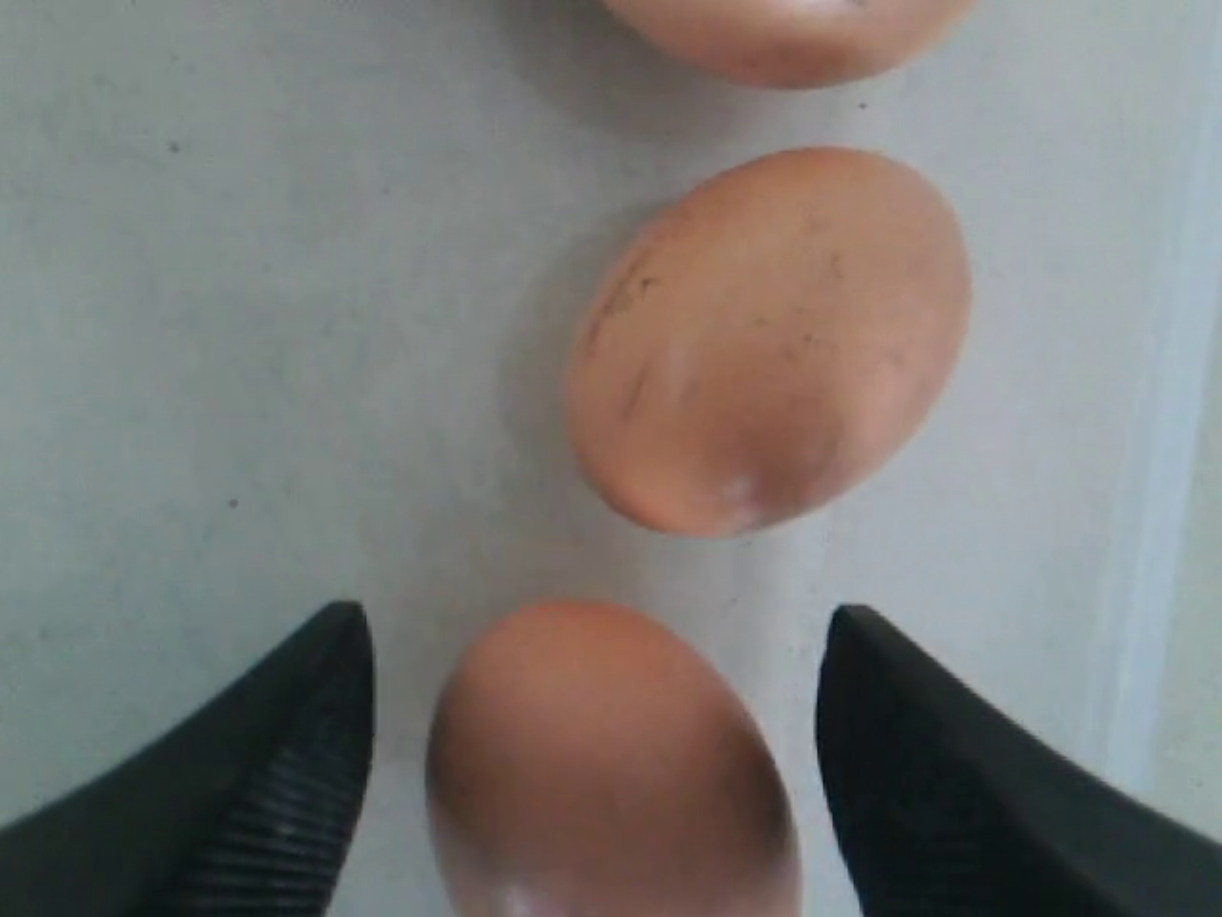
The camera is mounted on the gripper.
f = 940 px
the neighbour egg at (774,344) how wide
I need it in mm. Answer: Maybe 55 mm.
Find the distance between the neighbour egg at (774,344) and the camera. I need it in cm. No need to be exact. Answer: The neighbour egg at (774,344) sits about 11 cm away.
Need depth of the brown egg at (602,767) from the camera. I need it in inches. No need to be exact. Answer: I'd say 4 in.
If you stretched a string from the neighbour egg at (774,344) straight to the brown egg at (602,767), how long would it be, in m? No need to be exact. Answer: roughly 0.05 m
